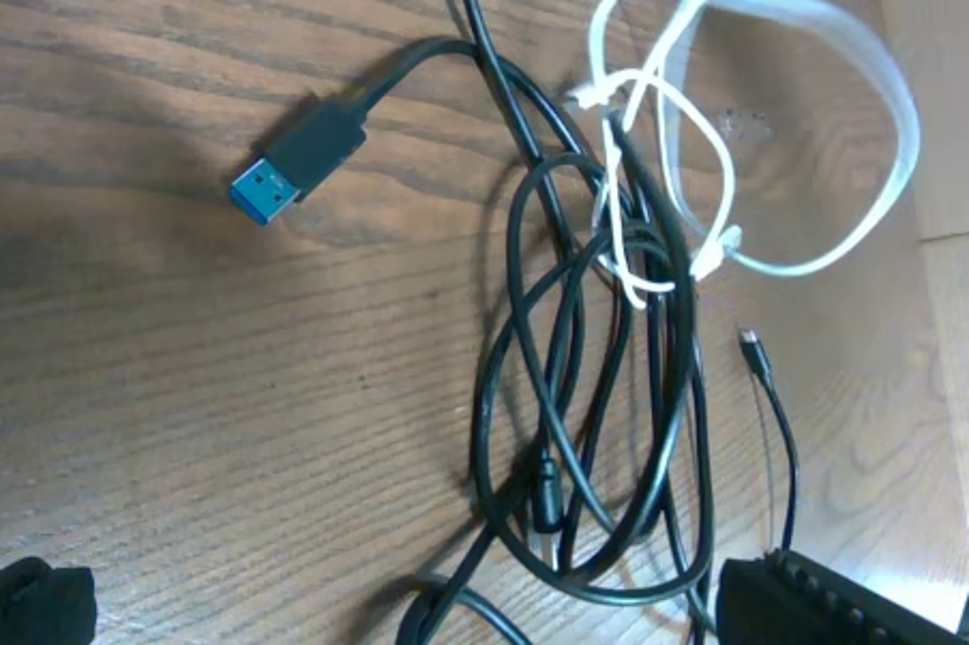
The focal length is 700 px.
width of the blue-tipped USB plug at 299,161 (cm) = 1.5
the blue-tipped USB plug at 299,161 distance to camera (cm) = 17.5
